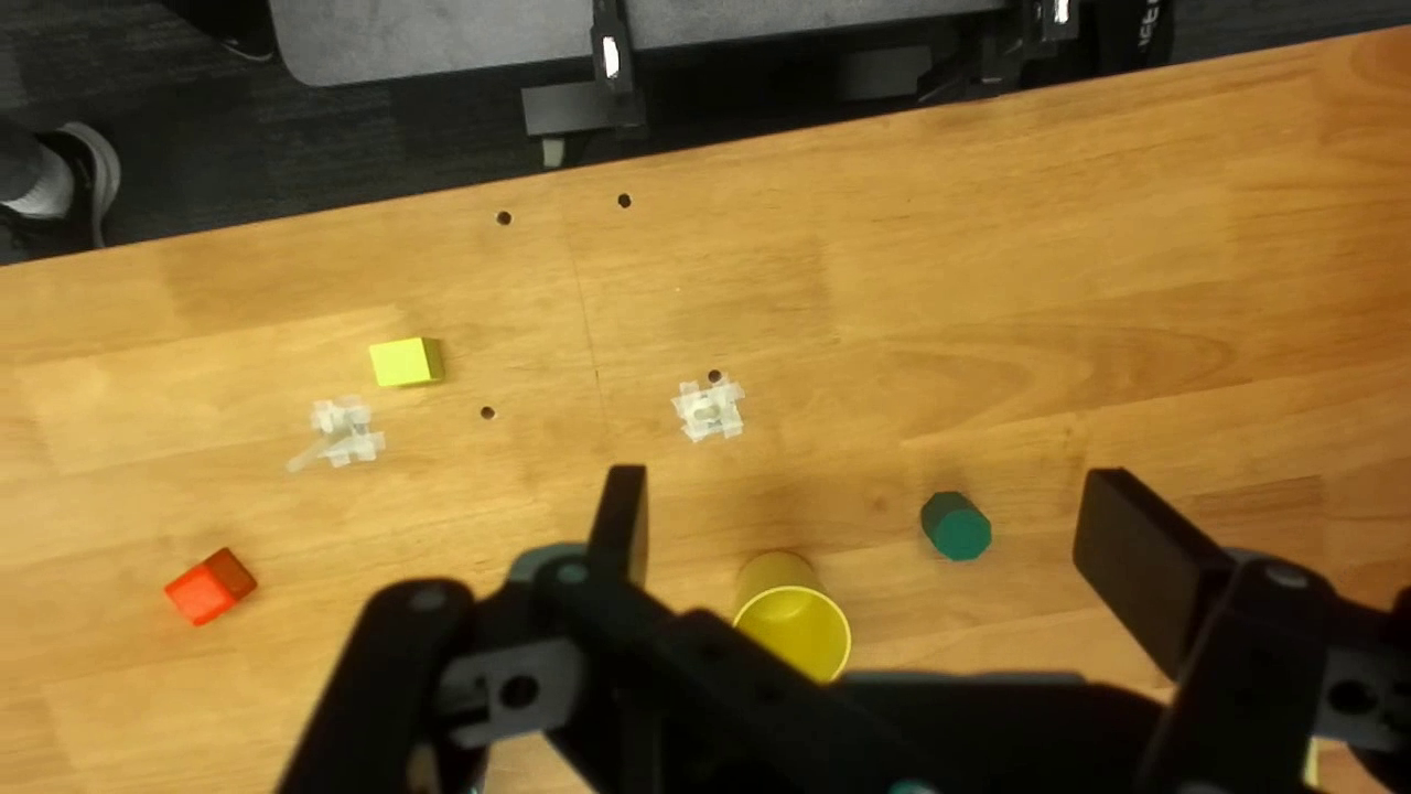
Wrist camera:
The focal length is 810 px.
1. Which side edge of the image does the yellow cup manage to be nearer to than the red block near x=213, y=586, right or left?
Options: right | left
right
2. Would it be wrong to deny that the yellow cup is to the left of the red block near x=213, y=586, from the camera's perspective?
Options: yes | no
no
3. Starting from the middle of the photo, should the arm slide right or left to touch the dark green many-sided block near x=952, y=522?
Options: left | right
right
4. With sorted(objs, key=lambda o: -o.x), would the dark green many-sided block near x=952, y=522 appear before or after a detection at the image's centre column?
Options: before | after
before
